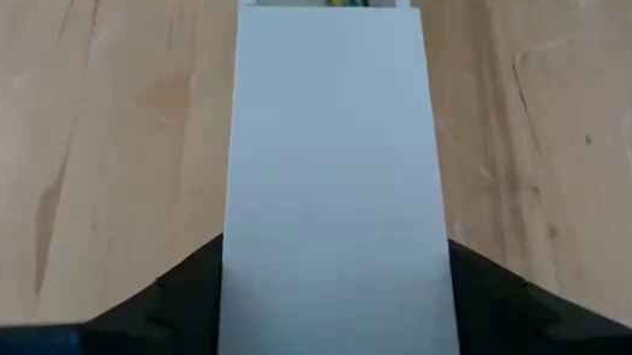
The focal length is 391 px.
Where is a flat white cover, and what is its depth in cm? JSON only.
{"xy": [335, 189], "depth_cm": 8.4}
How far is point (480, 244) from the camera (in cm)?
12.9
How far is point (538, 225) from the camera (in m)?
0.131
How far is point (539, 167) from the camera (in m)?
0.137
